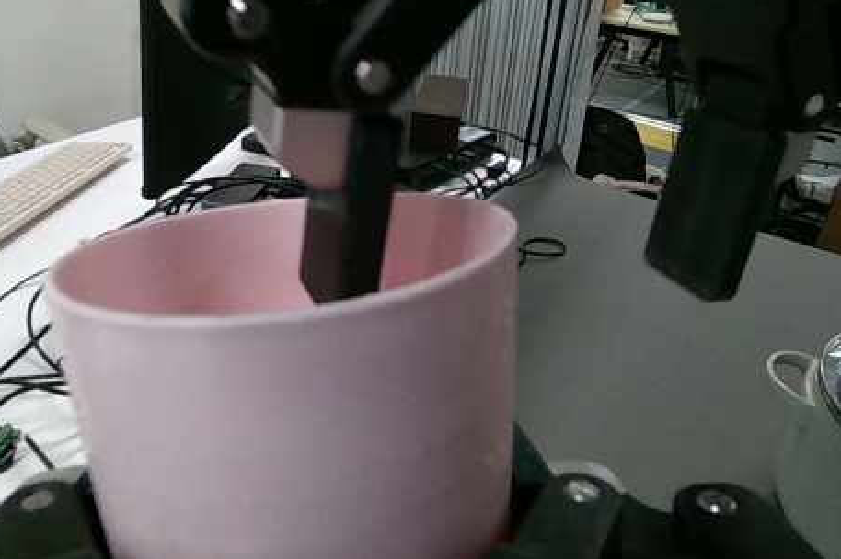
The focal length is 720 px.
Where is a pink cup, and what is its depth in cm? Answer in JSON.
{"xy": [300, 456], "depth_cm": 8.4}
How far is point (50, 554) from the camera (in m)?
0.10
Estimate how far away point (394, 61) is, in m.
0.11
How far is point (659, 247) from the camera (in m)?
0.20
